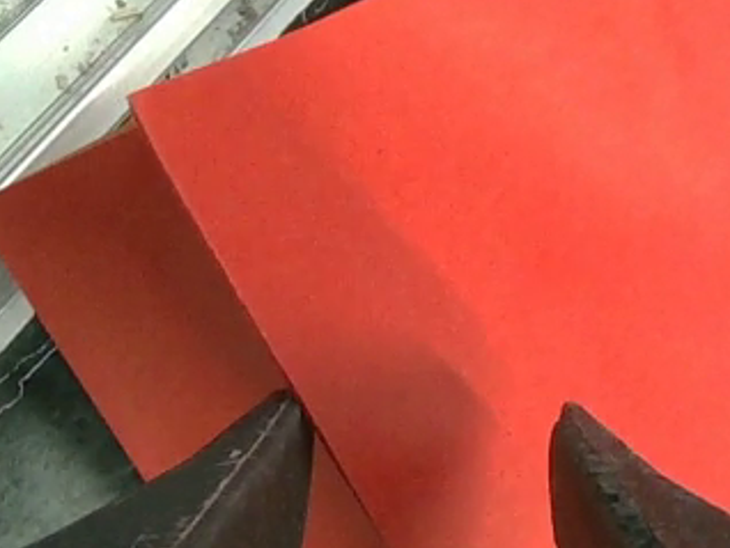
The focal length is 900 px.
[INFO] camera proximity the spot at (299, 450) vs the spot at (570, 58): The spot at (299, 450).
[INFO] the spot at (503, 12) camera depth: 15.6 centimeters.
[INFO] nearest to cam (the spot at (1, 278)|the spot at (308, 423)): The spot at (308, 423).
[INFO] the spot at (719, 322) camera distance: 18.4 centimeters.
[INFO] range the spot at (503, 12) to the spot at (1, 278): 11.5 centimeters.
[INFO] the spot at (577, 230) depth from viewpoint: 16.4 centimeters.
